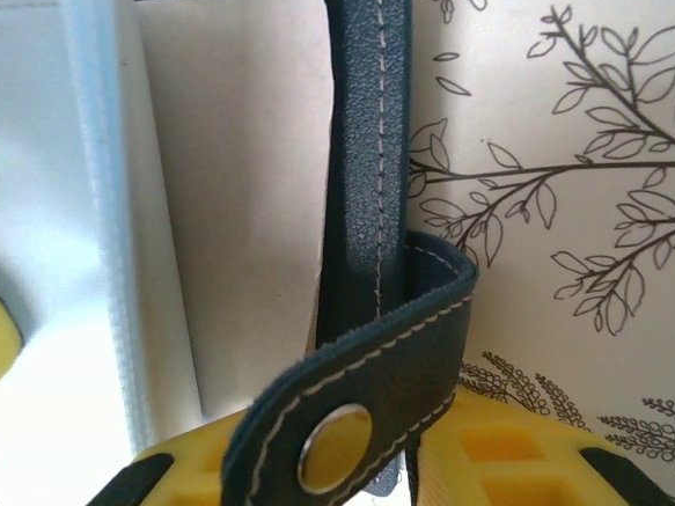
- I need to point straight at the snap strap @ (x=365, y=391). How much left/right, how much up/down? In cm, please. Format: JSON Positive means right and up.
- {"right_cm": -0.2, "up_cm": 3.1}
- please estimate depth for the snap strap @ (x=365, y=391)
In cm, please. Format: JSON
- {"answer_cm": 5.4}
